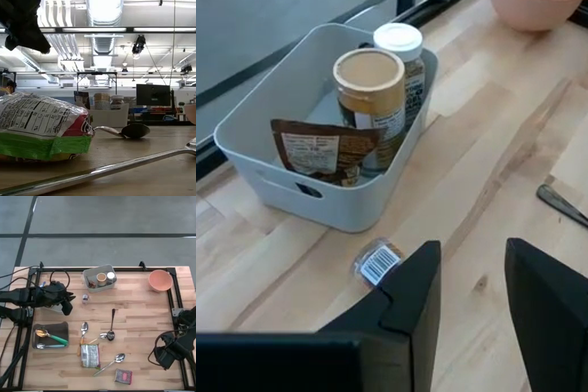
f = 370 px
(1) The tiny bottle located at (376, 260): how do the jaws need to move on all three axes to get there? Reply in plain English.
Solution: That's 0.059 metres to the left, 0.093 metres down and 0.152 metres forward.
